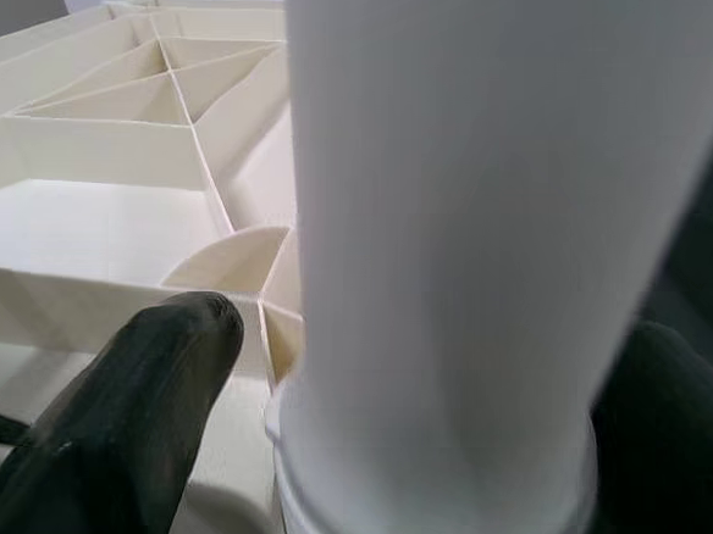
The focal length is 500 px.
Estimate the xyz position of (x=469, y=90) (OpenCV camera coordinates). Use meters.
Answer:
(0.010, -0.016, 0.044)

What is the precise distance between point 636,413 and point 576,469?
1.1 centimetres

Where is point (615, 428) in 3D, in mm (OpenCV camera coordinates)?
(35, 22, 68)

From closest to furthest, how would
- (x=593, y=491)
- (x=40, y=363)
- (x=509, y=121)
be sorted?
(x=509, y=121)
(x=593, y=491)
(x=40, y=363)

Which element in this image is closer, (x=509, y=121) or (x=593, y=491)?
(x=509, y=121)

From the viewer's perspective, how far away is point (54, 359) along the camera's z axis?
0.163 meters

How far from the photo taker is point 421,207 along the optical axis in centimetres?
5.0

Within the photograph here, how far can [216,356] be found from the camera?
0.258 ft

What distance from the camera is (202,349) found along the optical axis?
0.074 m

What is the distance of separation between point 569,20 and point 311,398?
0.165ft

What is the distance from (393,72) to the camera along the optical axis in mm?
46

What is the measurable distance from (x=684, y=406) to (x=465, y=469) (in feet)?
0.098

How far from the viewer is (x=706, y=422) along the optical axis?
0.061 meters

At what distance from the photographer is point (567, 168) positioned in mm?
48

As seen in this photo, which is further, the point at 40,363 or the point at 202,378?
the point at 40,363

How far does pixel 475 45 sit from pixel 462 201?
14 mm

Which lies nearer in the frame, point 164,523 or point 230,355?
point 164,523

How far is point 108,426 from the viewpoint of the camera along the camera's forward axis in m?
0.056

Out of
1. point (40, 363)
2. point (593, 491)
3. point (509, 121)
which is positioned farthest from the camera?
point (40, 363)

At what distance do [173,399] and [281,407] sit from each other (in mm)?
16

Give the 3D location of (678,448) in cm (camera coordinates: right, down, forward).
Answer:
(4.0, 2.3, 6.2)

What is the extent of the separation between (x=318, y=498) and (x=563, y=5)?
0.200ft

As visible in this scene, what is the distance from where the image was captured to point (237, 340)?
8.9 centimetres
